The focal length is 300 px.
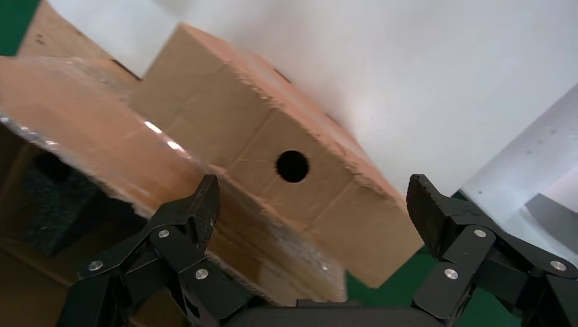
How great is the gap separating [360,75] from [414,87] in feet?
0.247

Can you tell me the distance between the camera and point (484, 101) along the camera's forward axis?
40.3 cm

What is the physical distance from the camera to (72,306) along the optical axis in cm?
7.7

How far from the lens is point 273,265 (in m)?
0.300

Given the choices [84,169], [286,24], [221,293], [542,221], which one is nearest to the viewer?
[221,293]

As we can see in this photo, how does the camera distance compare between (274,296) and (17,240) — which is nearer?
(274,296)

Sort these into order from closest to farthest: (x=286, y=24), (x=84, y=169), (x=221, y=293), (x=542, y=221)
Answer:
1. (x=221, y=293)
2. (x=84, y=169)
3. (x=286, y=24)
4. (x=542, y=221)

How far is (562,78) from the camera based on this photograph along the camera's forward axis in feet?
1.299

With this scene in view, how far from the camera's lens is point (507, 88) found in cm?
39.8

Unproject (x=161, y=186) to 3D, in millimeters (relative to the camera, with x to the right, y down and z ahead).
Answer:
(-114, 17, 262)

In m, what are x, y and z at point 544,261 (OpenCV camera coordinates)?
(0.080, 0.030, 0.092)

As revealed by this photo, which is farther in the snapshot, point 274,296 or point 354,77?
point 354,77

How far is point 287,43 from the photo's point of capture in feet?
1.214

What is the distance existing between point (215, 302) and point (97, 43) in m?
0.417

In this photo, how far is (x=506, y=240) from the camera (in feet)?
0.338

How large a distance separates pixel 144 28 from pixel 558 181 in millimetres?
1078

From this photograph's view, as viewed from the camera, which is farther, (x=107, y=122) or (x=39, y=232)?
(x=39, y=232)

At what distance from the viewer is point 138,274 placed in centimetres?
9.6

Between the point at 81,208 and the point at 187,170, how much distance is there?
0.640 feet

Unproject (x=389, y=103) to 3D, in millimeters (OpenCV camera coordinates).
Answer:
(135, -87, 401)

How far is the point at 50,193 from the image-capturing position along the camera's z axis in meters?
0.385

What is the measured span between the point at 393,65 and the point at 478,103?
0.134 meters

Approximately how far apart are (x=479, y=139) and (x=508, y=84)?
0.260ft
